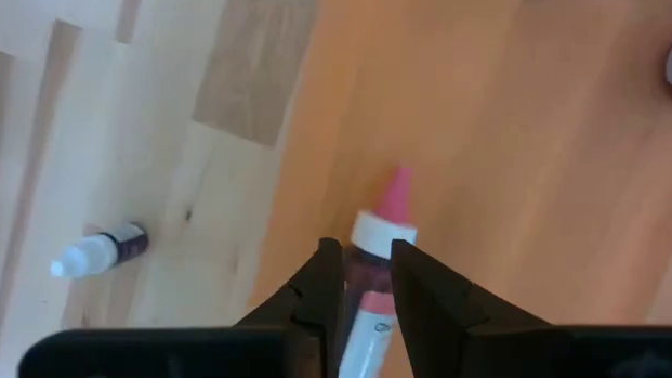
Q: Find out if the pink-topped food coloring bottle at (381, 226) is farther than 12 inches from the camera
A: No
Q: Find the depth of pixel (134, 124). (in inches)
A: About 7.3 inches
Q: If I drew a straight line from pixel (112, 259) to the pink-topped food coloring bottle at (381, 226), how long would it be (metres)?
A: About 0.128 metres
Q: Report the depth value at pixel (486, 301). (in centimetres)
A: About 6.6 centimetres
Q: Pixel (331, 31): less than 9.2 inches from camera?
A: Yes
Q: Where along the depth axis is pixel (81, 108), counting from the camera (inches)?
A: About 7.4 inches
